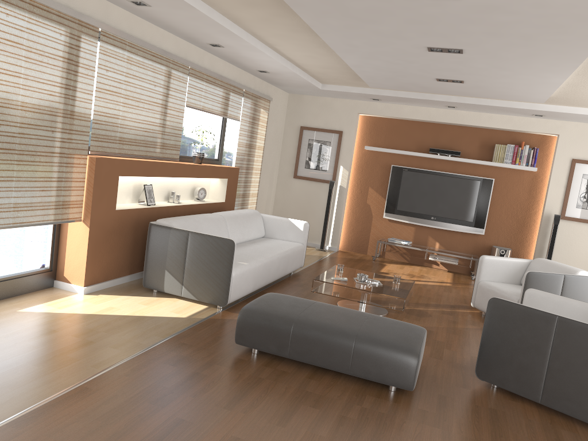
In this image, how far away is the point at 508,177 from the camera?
310 inches

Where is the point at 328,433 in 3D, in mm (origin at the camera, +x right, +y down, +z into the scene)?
(183, 1141, 2731)

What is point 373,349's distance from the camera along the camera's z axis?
10.9 ft

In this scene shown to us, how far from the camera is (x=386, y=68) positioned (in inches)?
214

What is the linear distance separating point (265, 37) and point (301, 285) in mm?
2727

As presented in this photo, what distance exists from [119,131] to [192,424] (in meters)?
2.97

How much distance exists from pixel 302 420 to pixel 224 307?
198 centimetres

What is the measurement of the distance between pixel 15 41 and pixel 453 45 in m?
3.28

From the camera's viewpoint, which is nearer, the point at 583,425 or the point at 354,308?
the point at 583,425

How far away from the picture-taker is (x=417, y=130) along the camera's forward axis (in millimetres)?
8251

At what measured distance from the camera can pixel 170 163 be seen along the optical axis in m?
5.42

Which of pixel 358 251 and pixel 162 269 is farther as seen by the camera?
pixel 358 251

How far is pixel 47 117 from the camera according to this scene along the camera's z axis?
3875 millimetres

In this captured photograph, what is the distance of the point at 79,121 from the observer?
4.19 meters

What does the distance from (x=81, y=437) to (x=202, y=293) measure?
2.20 m

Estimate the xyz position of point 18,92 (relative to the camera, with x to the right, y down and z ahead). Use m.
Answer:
(-1.94, -0.90, 3.59)

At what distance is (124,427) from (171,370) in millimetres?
714

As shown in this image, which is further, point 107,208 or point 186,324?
point 107,208

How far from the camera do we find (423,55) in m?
4.64

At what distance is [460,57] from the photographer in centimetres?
451

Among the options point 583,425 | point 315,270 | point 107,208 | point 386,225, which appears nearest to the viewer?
point 583,425

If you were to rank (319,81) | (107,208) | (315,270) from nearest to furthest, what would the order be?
(107,208), (315,270), (319,81)

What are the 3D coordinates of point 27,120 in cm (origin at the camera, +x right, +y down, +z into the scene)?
(-194, -73, 371)
